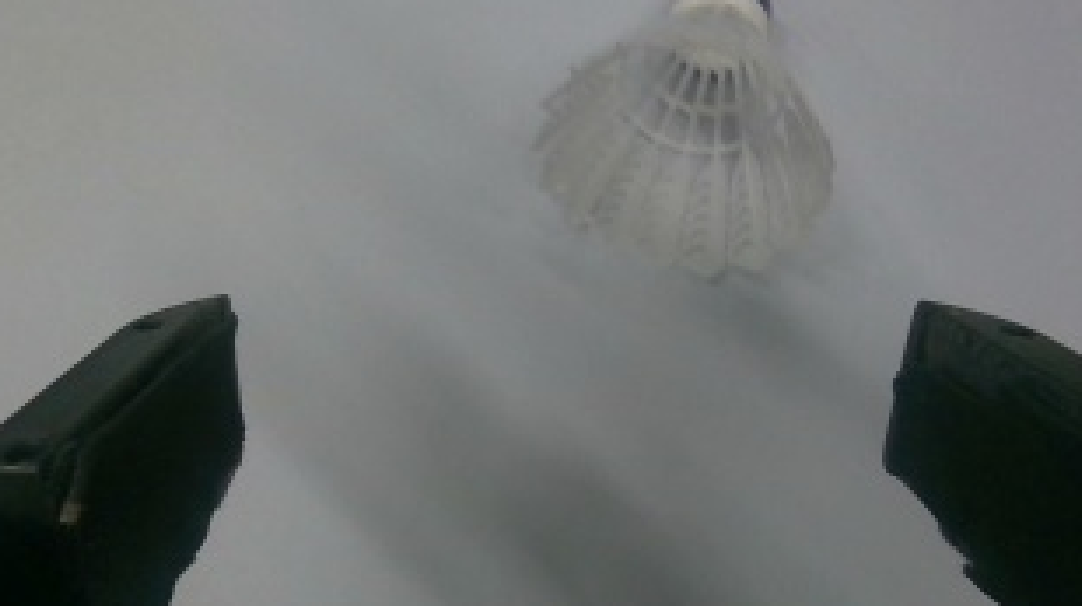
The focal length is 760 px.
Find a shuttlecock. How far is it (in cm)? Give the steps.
Pixel: (684, 145)
Endpoints: (621, 44), (782, 247)
Size in pixels = √((782 − 621)² + (247 − 44)²) = 259 px
True size ≈ 6.9 cm
Depth = focal length × true size ÷ size in pixels = 760 × 6.9 ÷ 259 = 20.2 cm
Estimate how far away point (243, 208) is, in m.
0.196
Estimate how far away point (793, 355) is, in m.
0.181
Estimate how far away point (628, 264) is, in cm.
18.9
